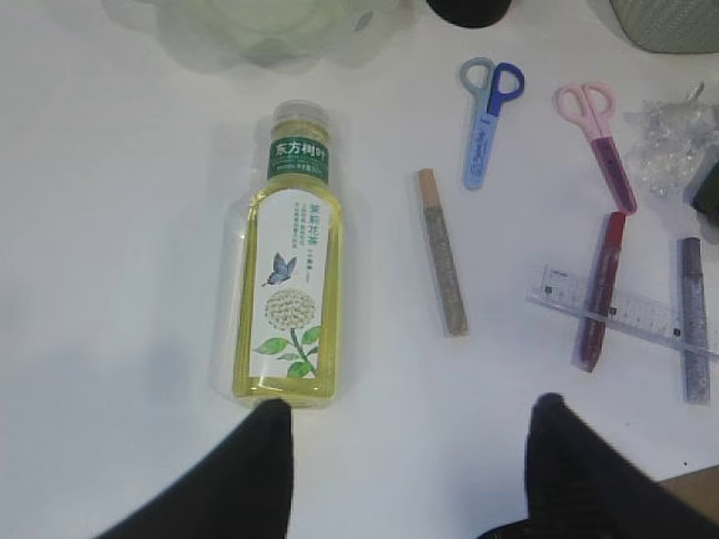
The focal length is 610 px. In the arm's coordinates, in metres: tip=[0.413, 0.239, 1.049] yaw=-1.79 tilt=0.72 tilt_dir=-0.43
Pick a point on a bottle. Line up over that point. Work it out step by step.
Bottle: pixel (290, 315)
Going straight down, the gripper lands at: (319, 476)
Gap right in the picture ≈ -0.025 m
Gap up in the picture ≈ 0.087 m
Picture right, in the arm's axes = (cos(yaw), sin(yaw)) = (cos(-1.79), sin(-1.79)) = (-0.217, -0.976)
Picture up, in the arm's axes = (-sin(yaw), cos(yaw)) = (0.976, -0.217)
Move = gap right × picture right + gap up × picture up = -0.025 × (-0.217, -0.976) + 0.087 × (0.976, -0.217) = (0.090, 0.006) m
New position = tip + move = (0.413, 0.239) + (0.090, 0.006) = (0.503, 0.245) m
Length of the move = √(0.090² + 0.006²) = 0.090 m
Lined up to begin with (within 0.02 m)? 0.090 ≥ 0.02, so no
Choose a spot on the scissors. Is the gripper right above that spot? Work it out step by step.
Scissors: pixel (489, 99)
Going straight down, the gripper lands at: (319, 476)
Gap right in the picture ≈ 0.122 m
Gap up in the picture ≈ 0.291 m
Picture right, in the arm's axes = (cos(yaw), sin(yaw)) = (cos(-1.79), sin(-1.79)) = (-0.217, -0.976)
Picture up, in the arm's axes = (-sin(yaw), cos(yaw)) = (0.976, -0.217)
Move = gap right × picture right + gap up × picture up = 0.122 × (-0.217, -0.976) + 0.291 × (0.976, -0.217) = (0.258, -0.182) m
New position = tip + move = (0.413, 0.239) + (0.258, -0.182) = (0.671, 0.057) m
Length of the move = √(0.258² + (-0.182)²) = 0.316 m
Lined up (within 0.02 m)? 0.316 ≥ 0.02, so no
